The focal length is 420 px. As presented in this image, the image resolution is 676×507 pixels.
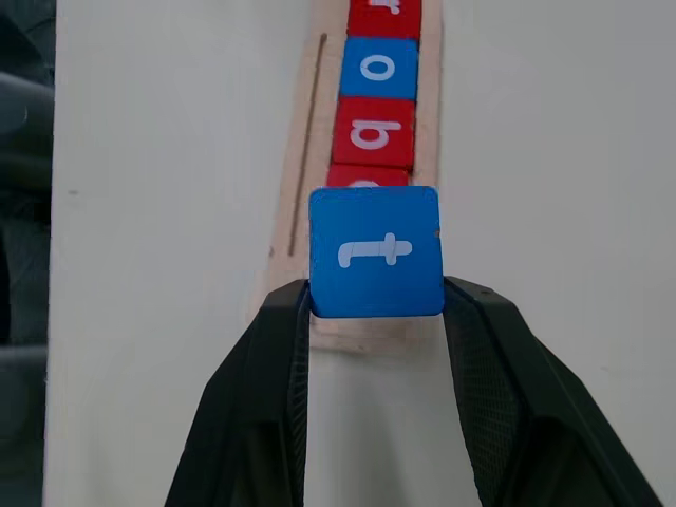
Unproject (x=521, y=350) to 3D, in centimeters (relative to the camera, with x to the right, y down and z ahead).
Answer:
(3.1, 1.6, 6.7)

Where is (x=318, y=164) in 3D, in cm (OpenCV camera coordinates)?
(-0.6, -3.8, 17.8)

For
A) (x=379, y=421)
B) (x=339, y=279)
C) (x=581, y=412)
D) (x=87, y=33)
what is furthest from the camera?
(x=87, y=33)

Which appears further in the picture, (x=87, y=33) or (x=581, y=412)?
(x=87, y=33)

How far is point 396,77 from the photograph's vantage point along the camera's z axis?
176 mm

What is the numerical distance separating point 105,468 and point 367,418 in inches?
3.86

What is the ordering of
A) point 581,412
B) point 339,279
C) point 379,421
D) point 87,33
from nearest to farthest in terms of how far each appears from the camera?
point 581,412, point 339,279, point 379,421, point 87,33

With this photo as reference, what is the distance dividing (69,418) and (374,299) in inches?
5.36

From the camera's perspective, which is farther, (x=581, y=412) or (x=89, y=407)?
(x=89, y=407)

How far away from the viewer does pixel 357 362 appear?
0.155 m

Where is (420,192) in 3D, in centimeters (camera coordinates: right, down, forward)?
(2.1, -1.4, 9.9)

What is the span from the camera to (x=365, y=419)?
0.488ft

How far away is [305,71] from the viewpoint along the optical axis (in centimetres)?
19.2

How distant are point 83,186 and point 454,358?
17.6 centimetres

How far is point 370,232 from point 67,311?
140mm

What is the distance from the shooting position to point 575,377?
6.5 centimetres

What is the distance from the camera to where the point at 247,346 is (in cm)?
7.1

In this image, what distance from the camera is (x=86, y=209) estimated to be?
18.1cm

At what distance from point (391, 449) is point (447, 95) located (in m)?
0.152

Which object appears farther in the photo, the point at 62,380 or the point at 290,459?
the point at 62,380

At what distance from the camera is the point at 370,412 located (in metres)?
0.149

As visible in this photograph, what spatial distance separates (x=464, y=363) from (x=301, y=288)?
0.121 feet

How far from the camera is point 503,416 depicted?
0.065 metres
